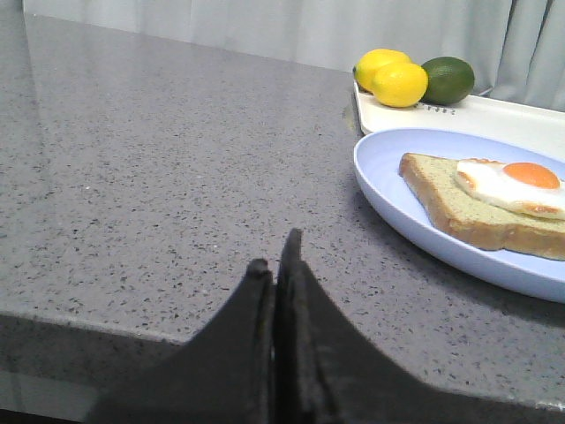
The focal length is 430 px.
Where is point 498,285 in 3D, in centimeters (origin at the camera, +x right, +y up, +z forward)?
(11.8, -5.1, 24.0)

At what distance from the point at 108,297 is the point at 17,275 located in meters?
0.045

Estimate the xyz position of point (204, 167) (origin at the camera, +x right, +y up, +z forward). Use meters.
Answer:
(-0.061, 0.019, 0.334)

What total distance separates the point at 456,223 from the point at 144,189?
0.203 meters

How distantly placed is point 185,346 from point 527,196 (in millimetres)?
287

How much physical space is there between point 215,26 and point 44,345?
25.50 inches

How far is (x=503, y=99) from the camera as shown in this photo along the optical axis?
0.758m

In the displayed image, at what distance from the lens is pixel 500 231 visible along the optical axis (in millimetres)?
276

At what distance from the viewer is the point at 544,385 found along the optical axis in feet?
0.635

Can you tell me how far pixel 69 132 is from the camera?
0.353m

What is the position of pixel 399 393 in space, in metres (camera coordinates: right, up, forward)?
(0.017, -0.029, 0.062)

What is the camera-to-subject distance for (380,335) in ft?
0.674

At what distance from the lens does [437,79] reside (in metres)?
0.592

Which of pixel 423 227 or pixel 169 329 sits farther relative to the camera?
pixel 423 227

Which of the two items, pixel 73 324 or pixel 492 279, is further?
pixel 492 279

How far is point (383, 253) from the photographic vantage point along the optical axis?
0.876 feet

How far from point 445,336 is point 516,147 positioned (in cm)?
26.2

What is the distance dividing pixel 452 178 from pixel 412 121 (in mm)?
218

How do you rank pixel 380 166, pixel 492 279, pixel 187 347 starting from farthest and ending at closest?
pixel 380 166, pixel 492 279, pixel 187 347

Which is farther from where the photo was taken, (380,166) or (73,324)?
(380,166)

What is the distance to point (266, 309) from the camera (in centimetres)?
9.6

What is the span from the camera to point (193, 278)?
0.723 ft

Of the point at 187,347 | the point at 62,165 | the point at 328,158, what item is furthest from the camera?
the point at 328,158
